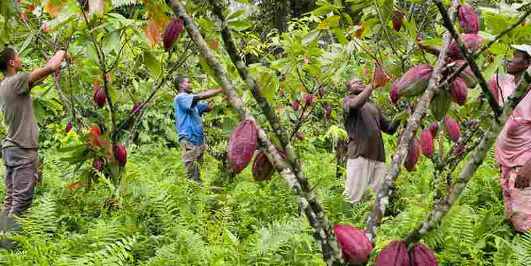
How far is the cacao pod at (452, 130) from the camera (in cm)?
184.5
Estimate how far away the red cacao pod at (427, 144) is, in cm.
188.8
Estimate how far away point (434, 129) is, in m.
2.246
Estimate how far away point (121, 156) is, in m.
2.494
